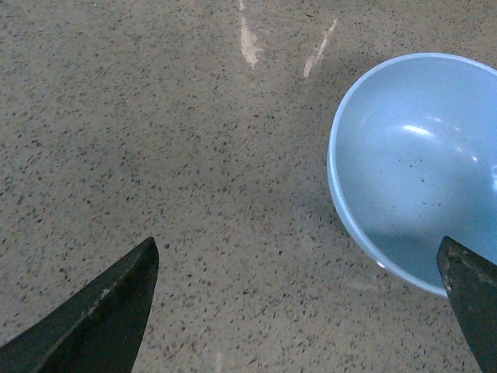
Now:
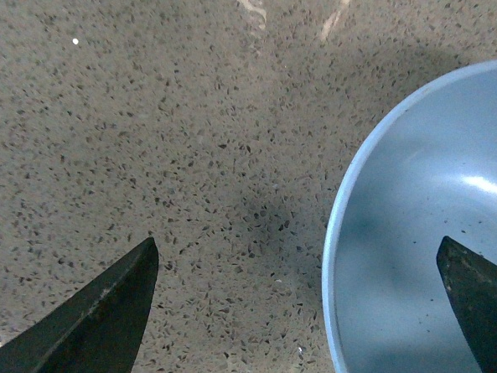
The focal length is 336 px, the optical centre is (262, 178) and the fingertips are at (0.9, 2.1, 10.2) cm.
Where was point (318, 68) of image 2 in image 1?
[315, 69]
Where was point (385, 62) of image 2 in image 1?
[356, 66]
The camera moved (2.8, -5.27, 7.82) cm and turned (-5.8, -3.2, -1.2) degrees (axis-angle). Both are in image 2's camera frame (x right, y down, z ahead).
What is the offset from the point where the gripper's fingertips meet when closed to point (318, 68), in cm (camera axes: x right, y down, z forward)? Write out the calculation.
Same point in image 1: (315, 69)
Lens distortion: small
Without the rotation = (315, 69) rotated by (5.8, 3.2, 1.2) degrees = (340, 30)
Shift in y = 30 - 68 = -38 px
Pixels from centre = 30 - 178 = -148 px
Depth = (focal length * move down - pixels from centre * move ahead) / shift = (336 * (-5.27) - (-148) * 7.82) / (-38) = (-1770.72 - (-1157.36)) / (-38) = -613.36 / (-38) = 16.1 cm
Right of the camera = (x - centre x) * depth / focal length = (318 - 262) * 16.1 / 336 = 2.7 cm
Down from the camera = (y - centre y) * depth / focal length = (68 - 178) * 16.1 / 336 = -5.3 cm
Offset = (right, down, depth) - fingertips = (2.7, -5.3, 16.1) - (0.9, 2.1, 10.2) = (1.8, -7.4, 5.9) cm
Between the fingers? no
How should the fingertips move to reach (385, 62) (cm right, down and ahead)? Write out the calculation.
Same point in image 1: (356, 66)
Lens distortion: small
Without the rotation = (356, 66) rotated by (5.8, 3.2, 1.2) degrees = (384, 27)
Shift in y = 27 - 62 = -35 px
Pixels from centre = 27 - 178 = -151 px
Depth = (focal length * move down - pixels from centre * move ahead) / shift = (336 * (-5.27) - (-151) * 7.82) / (-35) = (-1770.72 - (-1180.82)) / (-35) = -589.9 / (-35) = 16.9 cm
Right of the camera = (x - centre x) * depth / focal length = (385 - 262) * 16.9 / 336 = 6.2 cm
Down from the camera = (y - centre y) * depth / focal length = (62 - 178) * 16.9 / 336 = -5.8 cm
Offset = (right, down, depth) - fingertips = (6.2, -5.8, 16.9) - (0.9, 2.1, 10.2) = (5.3, -7.9, 6.7) cm
Between the fingers? no
